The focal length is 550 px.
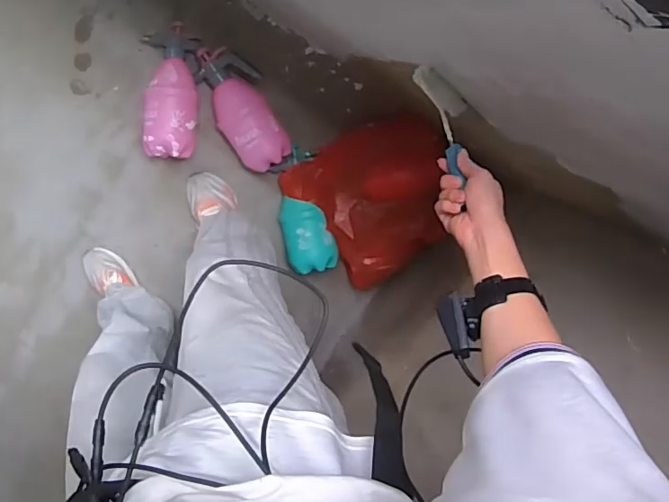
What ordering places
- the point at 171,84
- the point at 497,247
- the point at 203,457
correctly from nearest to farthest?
1. the point at 203,457
2. the point at 497,247
3. the point at 171,84

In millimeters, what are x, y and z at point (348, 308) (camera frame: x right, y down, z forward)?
(41, 163, 1563)

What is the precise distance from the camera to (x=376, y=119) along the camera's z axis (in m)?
1.37

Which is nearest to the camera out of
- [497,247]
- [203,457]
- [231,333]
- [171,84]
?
[203,457]

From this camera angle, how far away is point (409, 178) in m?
1.37

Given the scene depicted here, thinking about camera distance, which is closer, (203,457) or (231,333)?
(203,457)

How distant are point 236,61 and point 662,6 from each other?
3.385 ft

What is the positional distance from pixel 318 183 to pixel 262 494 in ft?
3.27

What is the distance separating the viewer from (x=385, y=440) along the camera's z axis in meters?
0.54

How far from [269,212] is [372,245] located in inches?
10.78

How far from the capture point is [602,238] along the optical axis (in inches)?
35.88

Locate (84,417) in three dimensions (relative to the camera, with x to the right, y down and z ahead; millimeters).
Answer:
(-434, 314, 884)

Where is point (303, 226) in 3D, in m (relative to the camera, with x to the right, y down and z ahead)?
(-0.075, -0.058, 1.326)

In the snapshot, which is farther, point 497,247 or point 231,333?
point 231,333

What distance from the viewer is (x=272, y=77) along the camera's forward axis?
1.29 meters

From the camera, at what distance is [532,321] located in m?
0.52

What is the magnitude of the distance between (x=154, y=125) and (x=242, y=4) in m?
0.37

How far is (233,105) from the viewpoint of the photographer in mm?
1197

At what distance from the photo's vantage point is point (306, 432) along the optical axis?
53.0 centimetres

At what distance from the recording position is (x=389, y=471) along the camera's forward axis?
507mm

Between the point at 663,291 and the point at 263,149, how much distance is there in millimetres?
879

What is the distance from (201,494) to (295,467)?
92 millimetres
